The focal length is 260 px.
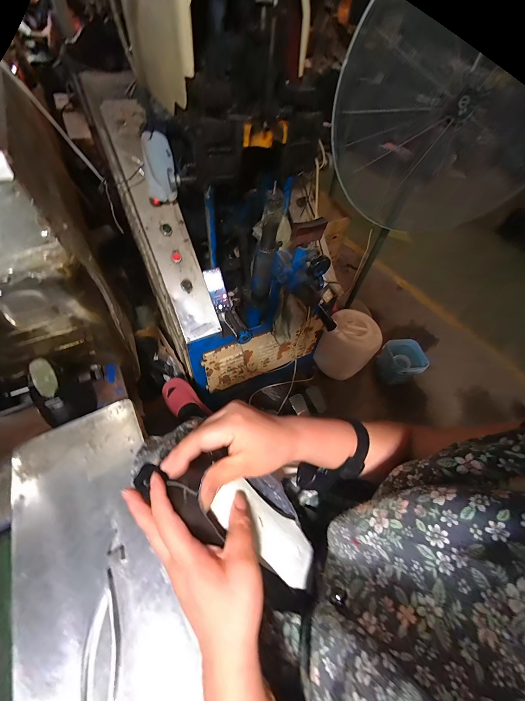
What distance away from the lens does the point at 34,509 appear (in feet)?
1.425

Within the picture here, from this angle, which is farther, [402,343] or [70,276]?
[402,343]

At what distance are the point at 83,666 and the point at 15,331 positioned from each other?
1.766 feet

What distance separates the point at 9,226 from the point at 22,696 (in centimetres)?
60.2

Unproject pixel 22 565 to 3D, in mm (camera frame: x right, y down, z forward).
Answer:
(-366, 327, 391)

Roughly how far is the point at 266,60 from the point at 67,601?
1013 millimetres

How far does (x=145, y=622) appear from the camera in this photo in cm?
37.6

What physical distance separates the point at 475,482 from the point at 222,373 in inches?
35.29

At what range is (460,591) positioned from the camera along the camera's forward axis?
18.4 centimetres

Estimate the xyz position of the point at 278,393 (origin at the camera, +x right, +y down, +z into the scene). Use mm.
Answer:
(91, 238, 1434)

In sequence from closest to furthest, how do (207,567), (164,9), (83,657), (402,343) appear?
1. (207,567)
2. (83,657)
3. (164,9)
4. (402,343)

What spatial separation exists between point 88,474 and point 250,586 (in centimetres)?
41.2

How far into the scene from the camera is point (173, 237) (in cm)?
81.7

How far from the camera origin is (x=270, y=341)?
1.046m

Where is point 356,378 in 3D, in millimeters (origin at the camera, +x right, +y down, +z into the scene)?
(593, 174, 1615)

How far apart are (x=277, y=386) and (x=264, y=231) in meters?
0.880

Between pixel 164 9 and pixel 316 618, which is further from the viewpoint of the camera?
pixel 164 9

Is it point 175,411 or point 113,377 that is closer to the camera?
point 113,377

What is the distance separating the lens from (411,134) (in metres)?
0.939

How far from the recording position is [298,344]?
1.210 m

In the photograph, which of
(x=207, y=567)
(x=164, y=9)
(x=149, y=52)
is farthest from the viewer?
(x=149, y=52)

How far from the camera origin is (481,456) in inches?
9.10

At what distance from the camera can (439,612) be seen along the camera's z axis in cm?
19.0
